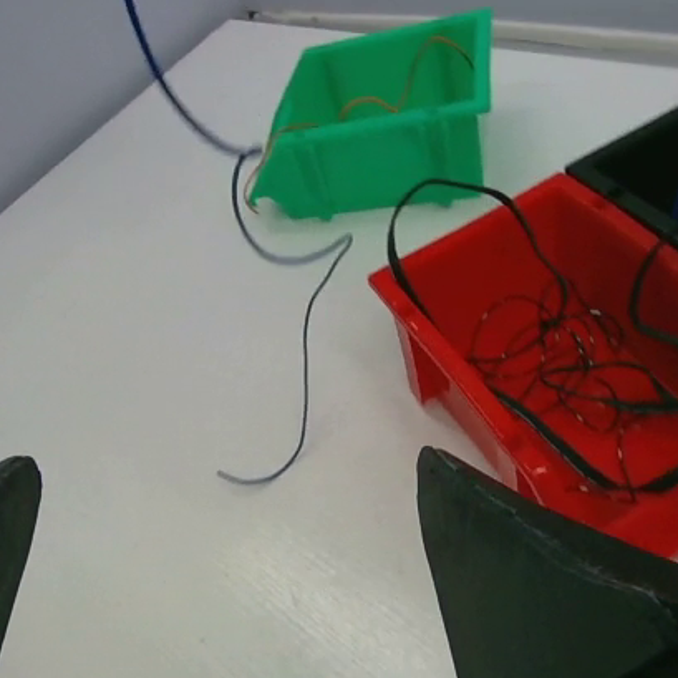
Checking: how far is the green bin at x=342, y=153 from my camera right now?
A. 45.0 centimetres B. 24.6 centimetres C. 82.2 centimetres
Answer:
A.
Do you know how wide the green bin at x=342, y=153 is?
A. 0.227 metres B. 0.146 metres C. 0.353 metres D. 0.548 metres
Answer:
B.
